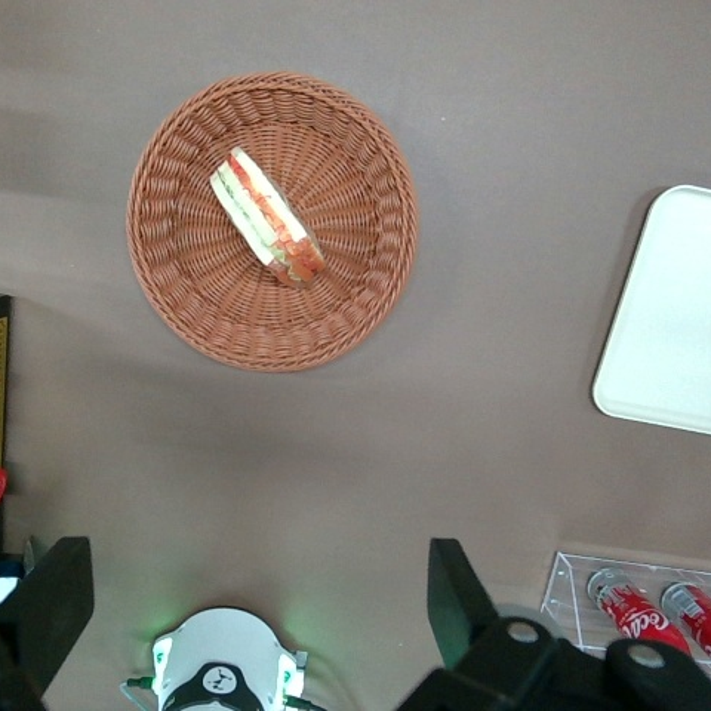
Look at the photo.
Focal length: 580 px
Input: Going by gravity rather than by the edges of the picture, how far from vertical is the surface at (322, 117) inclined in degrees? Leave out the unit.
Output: 31
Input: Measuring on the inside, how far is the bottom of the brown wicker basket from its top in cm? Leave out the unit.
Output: 4.2
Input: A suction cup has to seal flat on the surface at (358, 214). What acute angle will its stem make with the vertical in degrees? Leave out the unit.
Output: 3
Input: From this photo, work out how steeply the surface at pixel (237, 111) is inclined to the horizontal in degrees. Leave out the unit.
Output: 56
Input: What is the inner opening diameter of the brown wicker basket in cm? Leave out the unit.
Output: 27.4
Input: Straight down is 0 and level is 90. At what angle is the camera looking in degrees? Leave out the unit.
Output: 14
